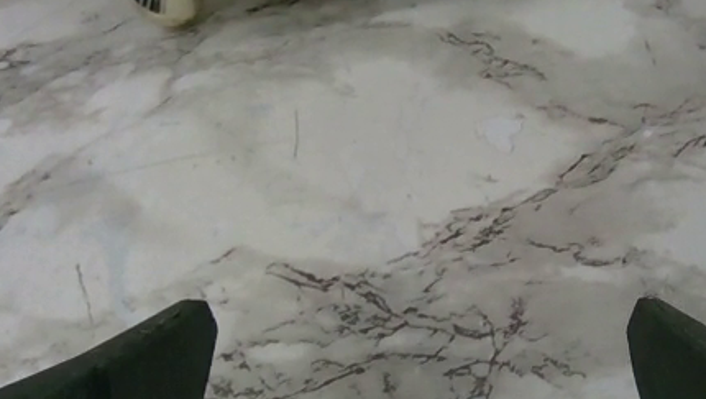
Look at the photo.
[INFO] sensor-to-spot at column 475, row 256 distance: 8.4 inches
[INFO] depth of the spot at column 97, row 165: 10.0 inches
[INFO] camera-to-spot at column 109, row 271 distance: 9.2 inches
[INFO] the spot at column 391, row 51 to the spot at column 475, row 219 depth separation: 1.5 inches
[INFO] front-most of the spot at column 196, row 325, the spot at column 253, row 385: the spot at column 196, row 325
[INFO] direct distance the spot at column 253, row 385–the spot at column 109, row 271: 2.5 inches
[INFO] distance between the spot at column 391, row 51 and the spot at column 475, row 219: 2.9 inches
[INFO] spatial distance the spot at column 475, row 256 to the spot at column 97, row 165: 5.2 inches
